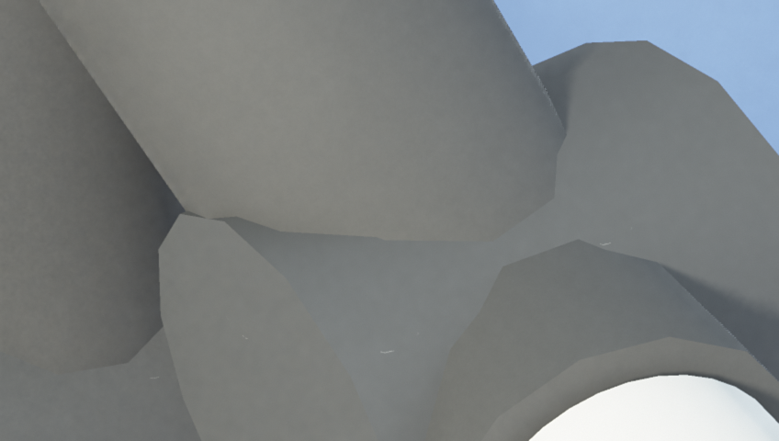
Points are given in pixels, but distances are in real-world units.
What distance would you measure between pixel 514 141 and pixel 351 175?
3.5cm

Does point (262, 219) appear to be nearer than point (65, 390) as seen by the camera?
Yes

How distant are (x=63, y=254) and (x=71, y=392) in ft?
0.137

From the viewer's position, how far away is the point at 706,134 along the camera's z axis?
345 millimetres

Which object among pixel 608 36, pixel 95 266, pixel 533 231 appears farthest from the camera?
pixel 608 36

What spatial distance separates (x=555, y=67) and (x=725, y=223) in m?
0.058

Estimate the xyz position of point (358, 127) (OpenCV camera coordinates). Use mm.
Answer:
(-6, -17, 307)

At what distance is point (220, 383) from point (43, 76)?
0.076 meters

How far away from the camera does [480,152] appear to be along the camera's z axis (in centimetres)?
31.8

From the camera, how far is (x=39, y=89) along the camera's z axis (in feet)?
1.135

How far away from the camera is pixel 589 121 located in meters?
0.343

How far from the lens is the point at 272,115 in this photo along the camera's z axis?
305 millimetres

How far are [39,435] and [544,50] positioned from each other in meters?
2.328

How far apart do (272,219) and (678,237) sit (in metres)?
0.082

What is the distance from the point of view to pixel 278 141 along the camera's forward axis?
30.8cm

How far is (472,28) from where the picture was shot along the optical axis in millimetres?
320

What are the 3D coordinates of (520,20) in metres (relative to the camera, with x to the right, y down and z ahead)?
(0.219, -0.335, 2.755)

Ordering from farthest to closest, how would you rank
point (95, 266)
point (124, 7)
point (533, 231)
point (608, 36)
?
point (608, 36) > point (95, 266) > point (533, 231) > point (124, 7)

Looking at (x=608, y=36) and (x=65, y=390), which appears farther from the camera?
(x=608, y=36)

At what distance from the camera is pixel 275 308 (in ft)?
1.036

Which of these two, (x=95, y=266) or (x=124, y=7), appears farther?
(x=95, y=266)

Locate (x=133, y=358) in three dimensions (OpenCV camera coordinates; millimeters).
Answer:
(-64, 34, 408)

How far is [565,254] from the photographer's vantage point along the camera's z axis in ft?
1.046
